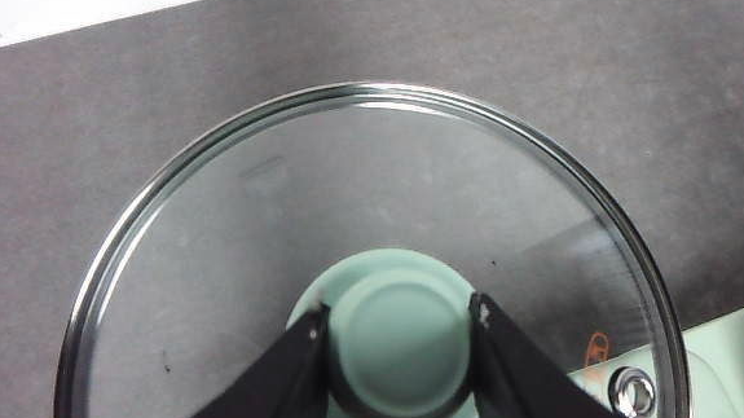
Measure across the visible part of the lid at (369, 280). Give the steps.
True span: about 14.8 cm
Endpoints: (85, 282), (661, 279)
Apparent span = sqrt((661 - 85)^2 + (282 - 279)^2) = 576 px
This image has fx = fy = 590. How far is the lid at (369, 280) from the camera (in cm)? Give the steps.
Depth = focal length * true span / apparent span = 590 * 14.8 / 576 = 15.2 cm
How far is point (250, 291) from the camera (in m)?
0.173
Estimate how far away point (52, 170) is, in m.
0.432
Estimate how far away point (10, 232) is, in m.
0.411
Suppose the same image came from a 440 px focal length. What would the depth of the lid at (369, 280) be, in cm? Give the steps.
Depth = focal length * true span / apparent span = 440 * 14.8 / 576 = 11.3 cm
